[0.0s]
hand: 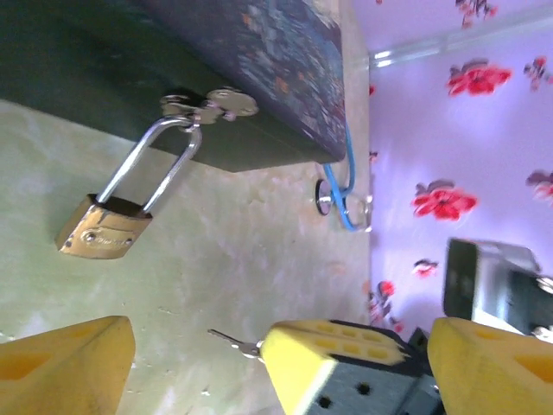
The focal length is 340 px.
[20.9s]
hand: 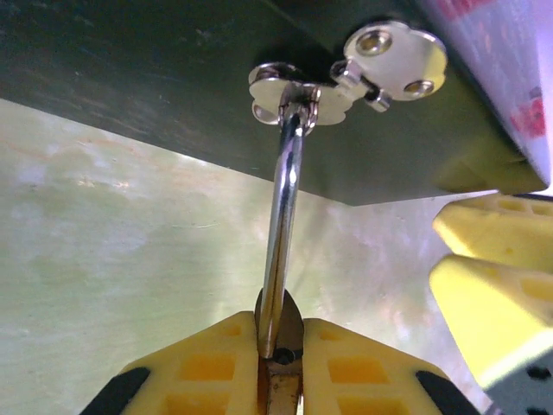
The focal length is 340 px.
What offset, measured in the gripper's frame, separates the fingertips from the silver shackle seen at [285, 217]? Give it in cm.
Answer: Head 0.1 cm right, 3.8 cm up and 1.1 cm back.
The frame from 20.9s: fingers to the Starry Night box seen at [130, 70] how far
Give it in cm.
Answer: Close to 7.0 cm.
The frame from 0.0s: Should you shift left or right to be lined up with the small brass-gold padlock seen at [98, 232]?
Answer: Pretty sure it's left.
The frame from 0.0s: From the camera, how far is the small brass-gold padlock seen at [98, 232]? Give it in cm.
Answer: I'd say 13.6 cm.
